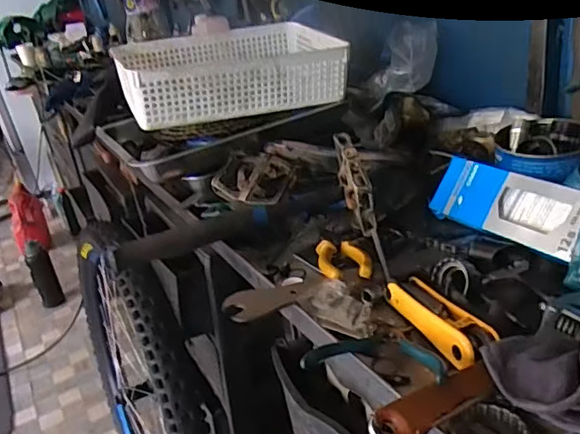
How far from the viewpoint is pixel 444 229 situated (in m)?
0.636

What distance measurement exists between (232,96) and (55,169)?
213.1 centimetres

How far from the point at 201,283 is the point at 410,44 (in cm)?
48.3

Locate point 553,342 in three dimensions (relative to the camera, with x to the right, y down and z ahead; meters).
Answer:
(0.189, 0.090, 0.403)

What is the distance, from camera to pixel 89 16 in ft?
8.421

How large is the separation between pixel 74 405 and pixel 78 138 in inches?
34.01

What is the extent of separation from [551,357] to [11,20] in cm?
266.0

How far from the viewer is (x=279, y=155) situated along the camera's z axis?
0.786 metres

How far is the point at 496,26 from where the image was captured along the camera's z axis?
2.541ft

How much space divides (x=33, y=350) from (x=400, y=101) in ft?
5.339

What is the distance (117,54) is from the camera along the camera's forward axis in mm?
893

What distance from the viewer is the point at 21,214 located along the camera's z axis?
8.109 ft

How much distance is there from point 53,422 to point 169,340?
0.972 meters

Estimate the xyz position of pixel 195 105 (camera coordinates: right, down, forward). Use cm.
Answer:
(-13.0, -15.4, 77.2)

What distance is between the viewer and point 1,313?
2.135 m

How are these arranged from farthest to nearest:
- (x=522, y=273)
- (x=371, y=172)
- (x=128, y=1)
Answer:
(x=128, y=1) → (x=371, y=172) → (x=522, y=273)

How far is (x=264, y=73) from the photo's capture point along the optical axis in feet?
2.550

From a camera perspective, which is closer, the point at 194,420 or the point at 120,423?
the point at 194,420

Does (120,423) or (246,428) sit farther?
(120,423)

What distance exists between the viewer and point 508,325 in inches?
18.49

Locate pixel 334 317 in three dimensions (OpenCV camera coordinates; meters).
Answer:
(0.040, 0.090, 0.504)

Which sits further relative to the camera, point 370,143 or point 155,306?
point 155,306

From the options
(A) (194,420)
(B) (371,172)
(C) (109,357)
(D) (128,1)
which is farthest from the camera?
(D) (128,1)
